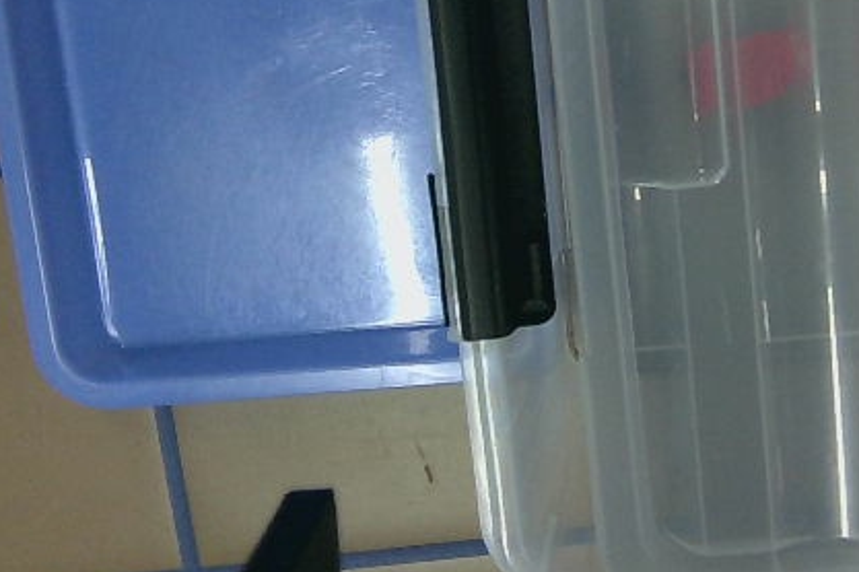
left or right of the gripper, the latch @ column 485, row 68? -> Left.
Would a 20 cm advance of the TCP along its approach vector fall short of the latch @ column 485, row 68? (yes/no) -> No.
